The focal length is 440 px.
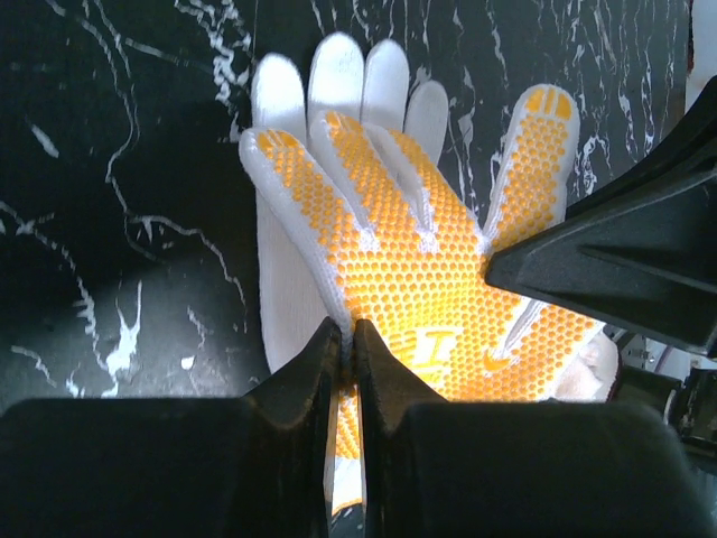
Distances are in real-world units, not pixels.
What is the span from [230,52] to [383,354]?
141mm

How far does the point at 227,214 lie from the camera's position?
18.6 centimetres

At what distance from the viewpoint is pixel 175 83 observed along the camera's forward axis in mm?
165

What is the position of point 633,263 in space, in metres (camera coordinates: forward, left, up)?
(0.159, -0.104, 0.003)

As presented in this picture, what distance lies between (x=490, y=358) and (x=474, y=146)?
152 mm

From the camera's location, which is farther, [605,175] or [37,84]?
[605,175]

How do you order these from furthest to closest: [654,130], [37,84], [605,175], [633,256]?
1. [654,130]
2. [605,175]
3. [633,256]
4. [37,84]

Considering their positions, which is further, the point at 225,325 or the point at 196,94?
the point at 225,325

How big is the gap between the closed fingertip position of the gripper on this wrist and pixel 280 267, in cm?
5.7

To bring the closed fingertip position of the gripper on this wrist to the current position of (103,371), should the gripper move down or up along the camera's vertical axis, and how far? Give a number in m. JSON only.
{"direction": "down", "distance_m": 0.018}

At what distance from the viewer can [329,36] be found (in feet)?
0.650

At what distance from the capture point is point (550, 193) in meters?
0.174

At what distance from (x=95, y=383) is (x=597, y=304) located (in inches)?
7.58

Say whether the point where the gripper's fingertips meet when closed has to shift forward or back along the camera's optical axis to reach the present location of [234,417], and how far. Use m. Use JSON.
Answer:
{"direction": "back", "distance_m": 0.116}

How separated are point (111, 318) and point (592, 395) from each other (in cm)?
39.9

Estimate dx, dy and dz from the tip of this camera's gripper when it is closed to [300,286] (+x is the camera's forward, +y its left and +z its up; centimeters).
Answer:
(4.3, 2.1, 1.3)

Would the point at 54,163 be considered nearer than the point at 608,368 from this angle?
Yes

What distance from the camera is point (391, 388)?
8.6 cm

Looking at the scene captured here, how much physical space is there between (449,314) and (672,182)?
90 mm

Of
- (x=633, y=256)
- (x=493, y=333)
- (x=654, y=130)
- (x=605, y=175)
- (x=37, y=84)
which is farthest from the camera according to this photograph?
(x=654, y=130)

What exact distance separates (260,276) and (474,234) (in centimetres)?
9.3

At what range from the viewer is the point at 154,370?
175mm

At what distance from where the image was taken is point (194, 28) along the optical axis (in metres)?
0.167

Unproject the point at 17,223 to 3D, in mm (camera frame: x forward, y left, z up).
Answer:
(141, 108, 16)

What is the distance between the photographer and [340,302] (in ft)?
0.455

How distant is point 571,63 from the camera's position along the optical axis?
344mm

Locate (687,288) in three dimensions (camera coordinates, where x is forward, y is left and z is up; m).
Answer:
(0.161, -0.125, -0.006)
